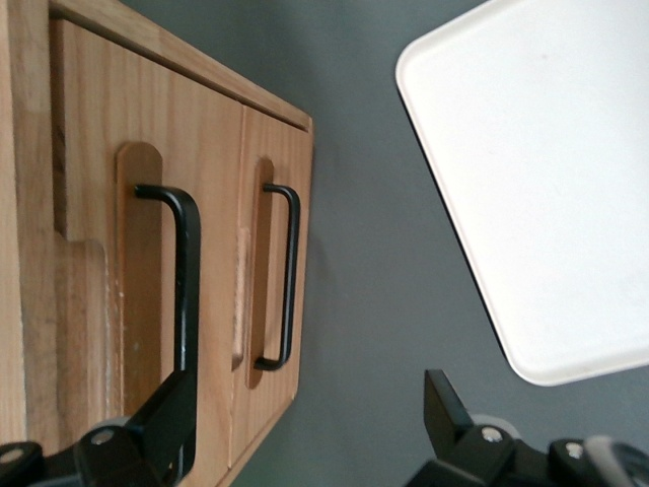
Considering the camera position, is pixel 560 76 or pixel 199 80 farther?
pixel 560 76

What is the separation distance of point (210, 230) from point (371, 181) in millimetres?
229

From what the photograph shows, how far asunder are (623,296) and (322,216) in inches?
12.76

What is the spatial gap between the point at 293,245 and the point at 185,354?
15.8cm

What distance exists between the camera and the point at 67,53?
157 millimetres

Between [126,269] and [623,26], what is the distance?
1.515 ft

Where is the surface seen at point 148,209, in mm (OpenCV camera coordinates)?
(-95, -18, 205)

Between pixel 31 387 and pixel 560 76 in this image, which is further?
pixel 560 76

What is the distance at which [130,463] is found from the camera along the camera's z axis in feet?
0.267

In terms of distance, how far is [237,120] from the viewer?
0.289 m

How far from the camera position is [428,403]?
0.129 m

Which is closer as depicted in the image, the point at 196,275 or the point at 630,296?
the point at 196,275

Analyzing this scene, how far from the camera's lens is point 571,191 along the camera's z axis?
0.389 metres

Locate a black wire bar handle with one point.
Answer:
(184, 293)

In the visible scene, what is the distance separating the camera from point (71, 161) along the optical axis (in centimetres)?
16.5

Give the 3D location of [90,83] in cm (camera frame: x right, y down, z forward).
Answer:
(-10.4, -7.0, 16.9)

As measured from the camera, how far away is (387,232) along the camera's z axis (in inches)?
17.67

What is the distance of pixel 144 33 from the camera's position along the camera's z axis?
19.5 centimetres
